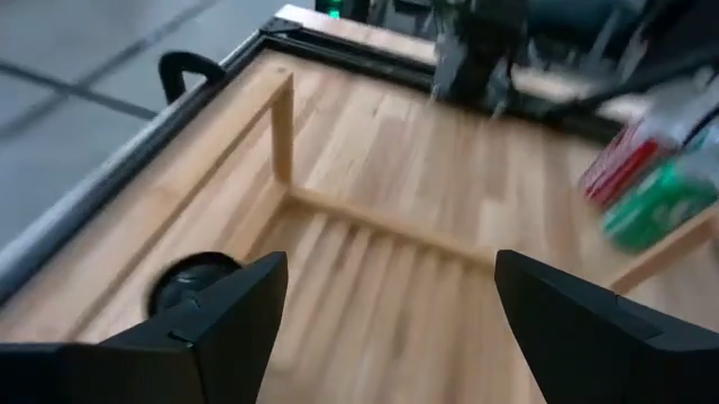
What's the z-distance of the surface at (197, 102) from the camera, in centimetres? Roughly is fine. 52
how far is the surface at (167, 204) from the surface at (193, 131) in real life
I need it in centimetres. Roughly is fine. 32
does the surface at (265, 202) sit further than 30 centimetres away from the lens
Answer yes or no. yes
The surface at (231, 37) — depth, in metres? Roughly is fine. 2.29
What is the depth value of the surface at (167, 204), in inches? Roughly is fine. 8
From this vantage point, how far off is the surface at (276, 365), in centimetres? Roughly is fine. 32
